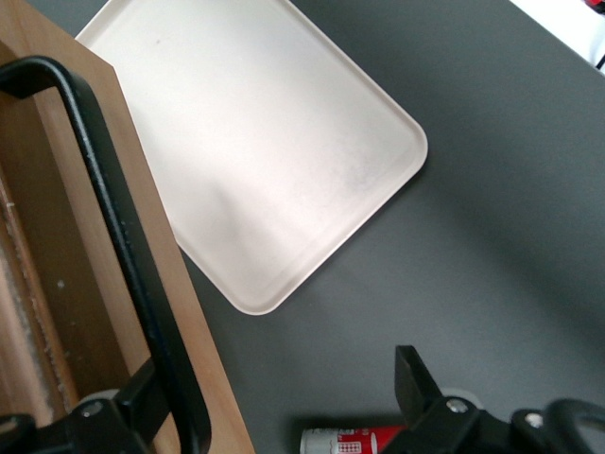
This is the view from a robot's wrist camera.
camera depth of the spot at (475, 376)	0.37 m.
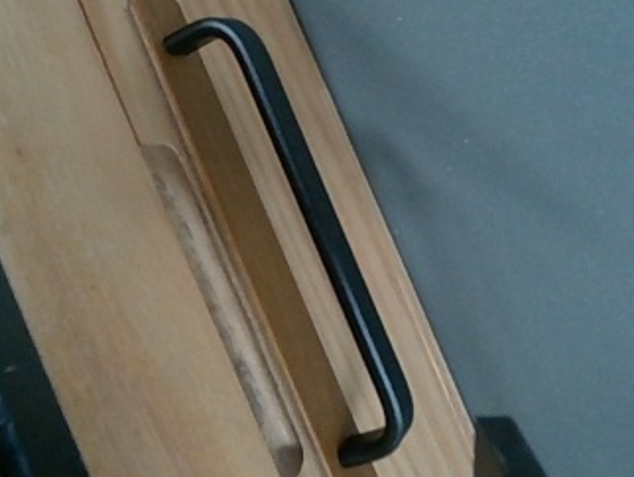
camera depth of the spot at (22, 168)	0.19 m.
